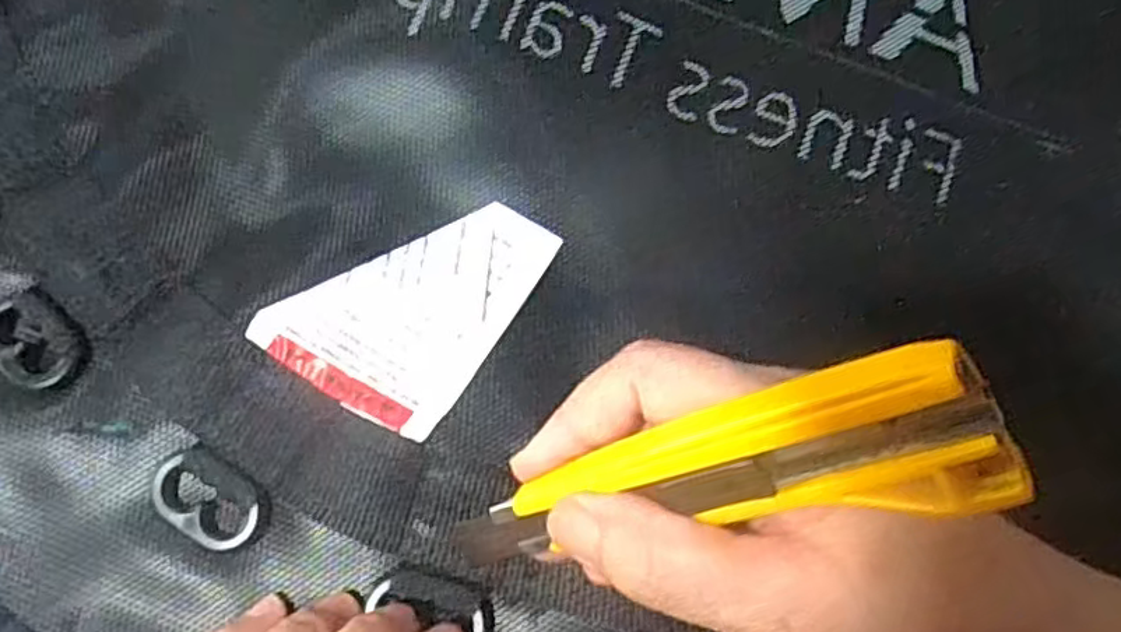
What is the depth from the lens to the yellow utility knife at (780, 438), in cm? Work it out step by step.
Edges: (456, 525), (1028, 466)
Physical size parallel to the image plane ≈ 14.5 cm
Apparent size = √((1028 - 456)² + (525 - 466)²) = 575 px
Focal length ≈ 830 px
Depth = focal length × physical size / apparent size = 830 × 14.5 / 575 = 20.9 cm
